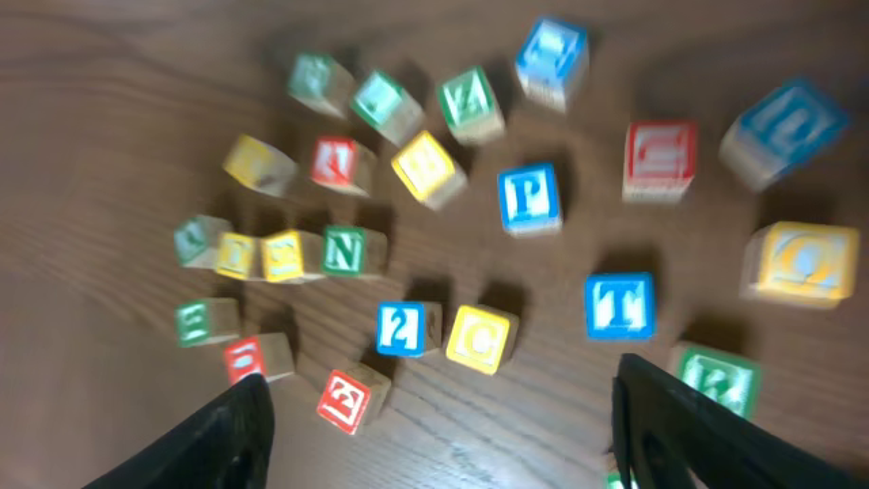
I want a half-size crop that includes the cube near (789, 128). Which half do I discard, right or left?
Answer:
left
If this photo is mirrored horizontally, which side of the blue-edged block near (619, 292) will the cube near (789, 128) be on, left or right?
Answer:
left
